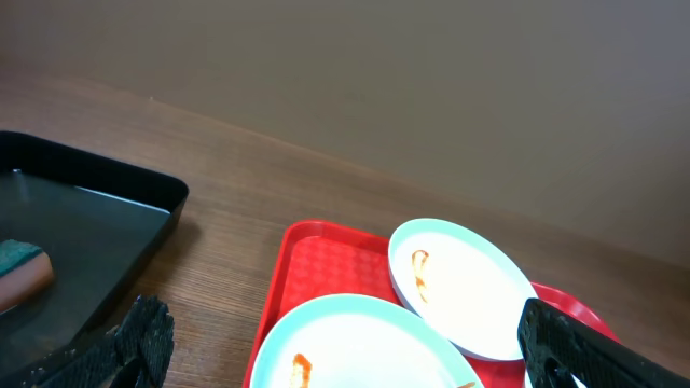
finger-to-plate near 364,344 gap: 0.226m
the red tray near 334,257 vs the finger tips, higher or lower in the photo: higher
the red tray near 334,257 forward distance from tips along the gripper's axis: 0.245m
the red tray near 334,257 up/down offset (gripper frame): 0.158m down
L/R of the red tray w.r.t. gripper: left
